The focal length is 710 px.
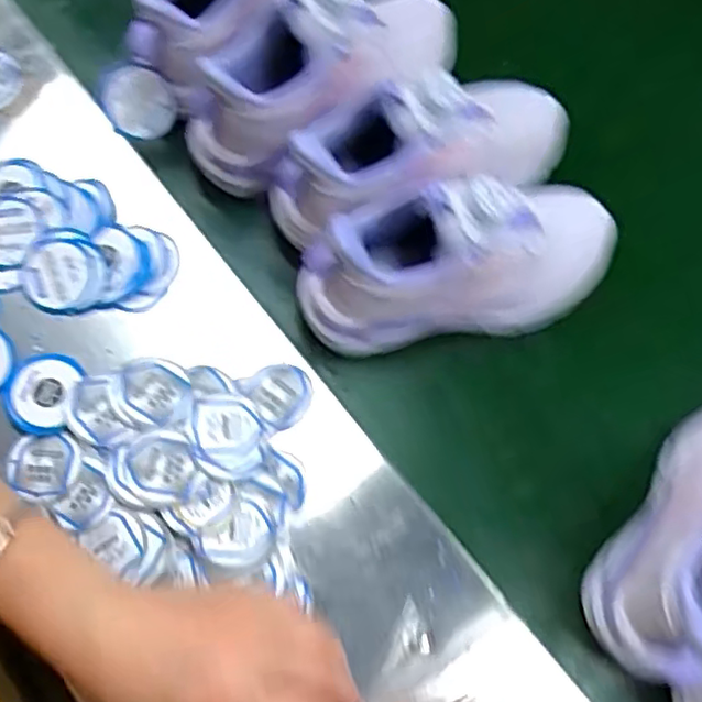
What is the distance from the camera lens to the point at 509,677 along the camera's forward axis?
0.415 m

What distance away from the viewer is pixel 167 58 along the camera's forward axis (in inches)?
19.40

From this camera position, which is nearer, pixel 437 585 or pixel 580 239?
pixel 437 585

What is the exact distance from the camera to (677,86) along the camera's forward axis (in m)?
0.570

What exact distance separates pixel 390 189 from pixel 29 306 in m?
0.243

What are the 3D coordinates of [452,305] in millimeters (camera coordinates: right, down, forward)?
(61, -26, 481)

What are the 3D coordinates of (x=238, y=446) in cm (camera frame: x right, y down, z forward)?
(-7.1, 6.0, 42.5)

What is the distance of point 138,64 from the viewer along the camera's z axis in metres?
0.489

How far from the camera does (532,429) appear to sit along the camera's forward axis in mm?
511

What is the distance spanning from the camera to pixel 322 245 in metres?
0.425

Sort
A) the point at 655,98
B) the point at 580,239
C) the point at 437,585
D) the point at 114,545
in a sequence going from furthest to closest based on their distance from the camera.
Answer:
the point at 655,98, the point at 580,239, the point at 437,585, the point at 114,545

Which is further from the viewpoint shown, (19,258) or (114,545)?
(19,258)

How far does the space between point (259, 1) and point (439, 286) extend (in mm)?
211

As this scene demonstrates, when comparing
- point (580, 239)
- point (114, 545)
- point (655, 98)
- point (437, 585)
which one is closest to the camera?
point (114, 545)

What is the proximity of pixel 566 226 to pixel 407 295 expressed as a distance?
0.123m

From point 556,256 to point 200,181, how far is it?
0.253 m

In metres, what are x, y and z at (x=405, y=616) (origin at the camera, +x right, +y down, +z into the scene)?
(0.031, 0.161, 0.418)

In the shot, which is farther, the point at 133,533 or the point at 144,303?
the point at 144,303

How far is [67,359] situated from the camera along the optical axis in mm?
427

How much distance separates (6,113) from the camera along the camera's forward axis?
1.621 feet

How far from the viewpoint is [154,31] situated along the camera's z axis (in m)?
0.467

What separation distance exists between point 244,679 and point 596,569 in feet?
0.842

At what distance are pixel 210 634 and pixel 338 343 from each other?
0.231m
